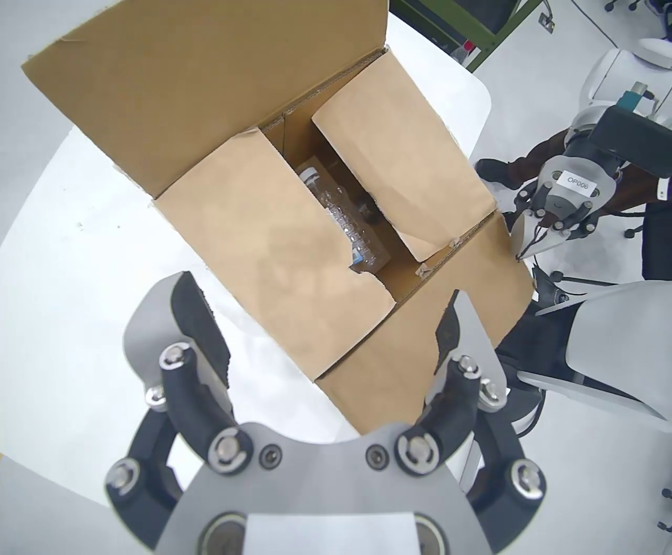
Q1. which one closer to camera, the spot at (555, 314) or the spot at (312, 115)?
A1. the spot at (312, 115)

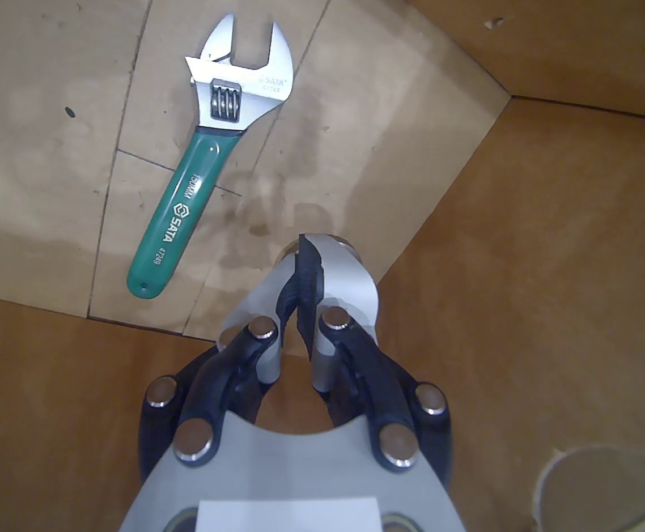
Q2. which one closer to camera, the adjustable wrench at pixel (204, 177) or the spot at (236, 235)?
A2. the adjustable wrench at pixel (204, 177)

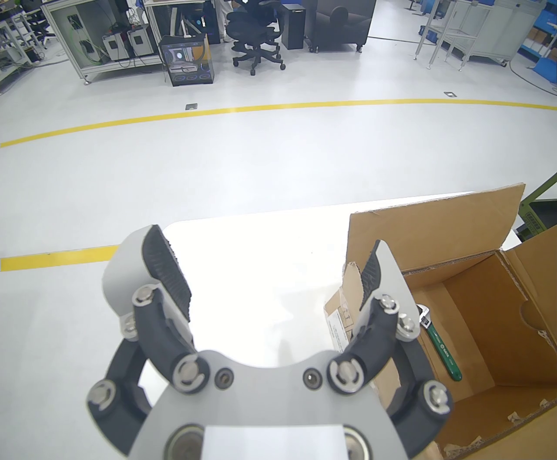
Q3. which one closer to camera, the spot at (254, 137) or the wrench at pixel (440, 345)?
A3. the wrench at pixel (440, 345)

